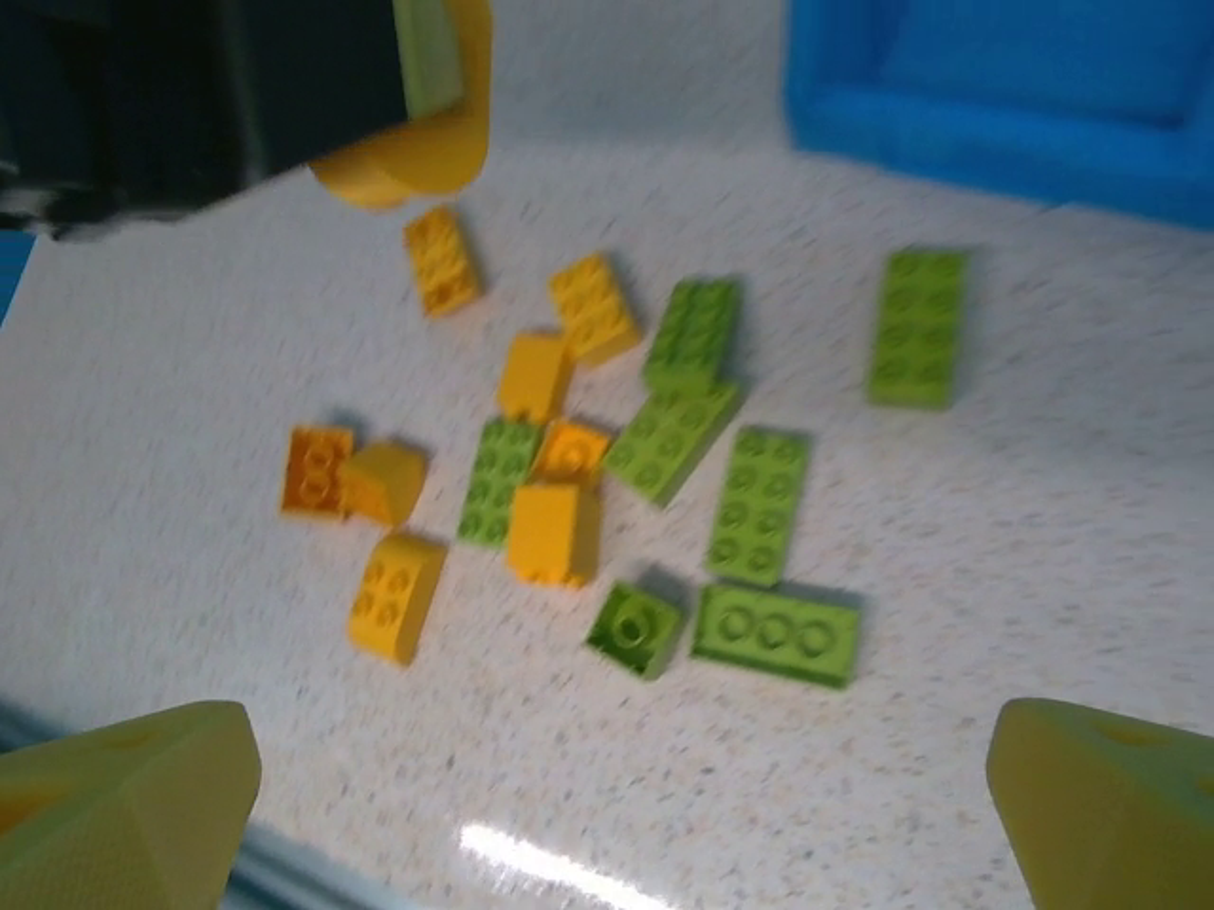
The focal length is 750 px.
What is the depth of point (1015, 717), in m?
0.088
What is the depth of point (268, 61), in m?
0.135
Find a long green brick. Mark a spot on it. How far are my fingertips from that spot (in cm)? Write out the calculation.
Where the fingertips would meet: at (620, 738), depth ≈ 9.3 cm
Long green brick: at (919, 327), depth ≈ 29.9 cm
Forward = object depth - fingertip depth = 29.9 - 9.3 = 20.6 cm
Right of the fingertips ≈ 12.4 cm
Down from the fingertips ≈ -8.9 cm
Straight-line distance = √(forward² + right² + down²) = √(20.6² + 12.4² + (-8.9)²) = 25.6 cm
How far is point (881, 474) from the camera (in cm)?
30.9
